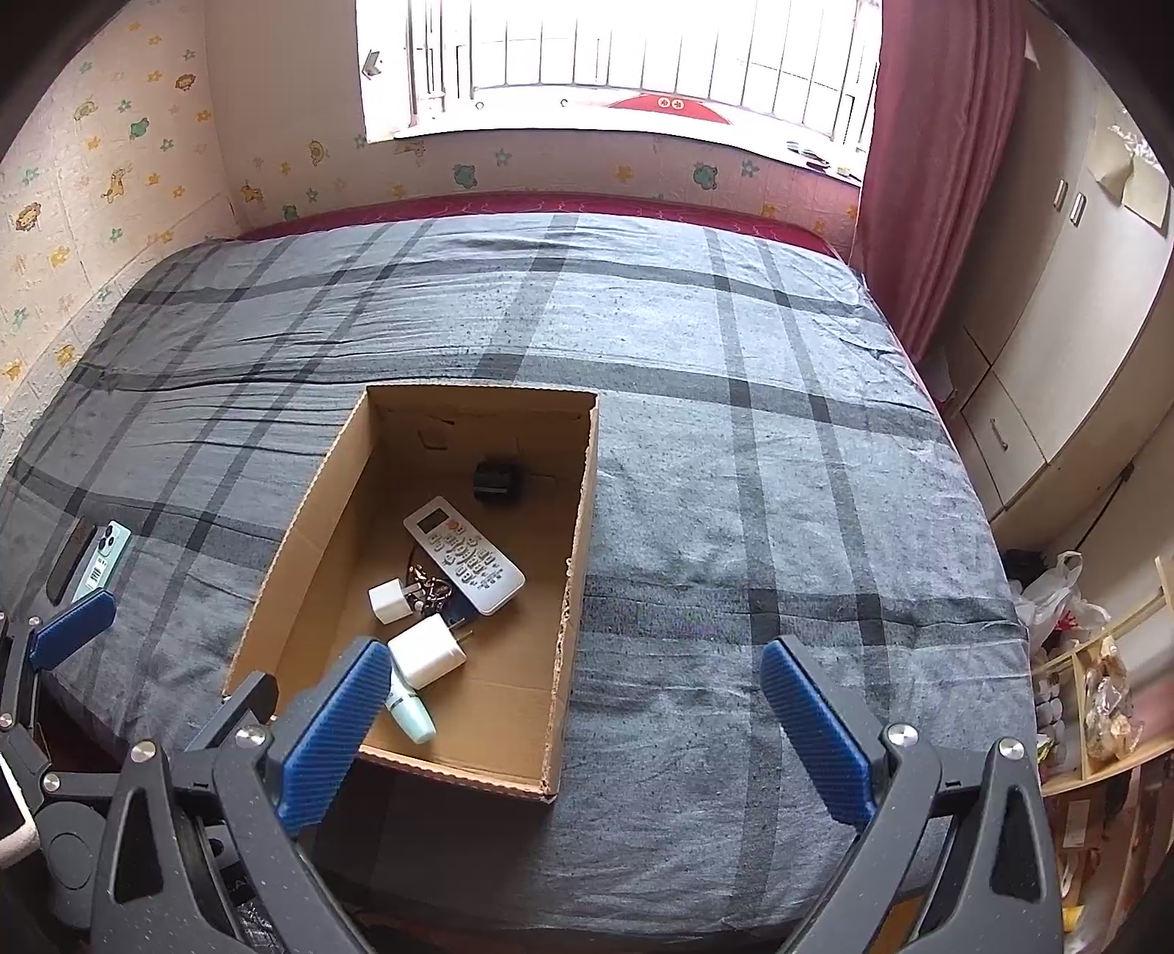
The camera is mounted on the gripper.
Is it left or right that the cardboard box near 409,445 needs to move in order to be horizontally centred in the image? right
Can you confirm whether the white remote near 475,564 is wider than 2.5 centimeters? Write 1 for yes and 0 for no. 1
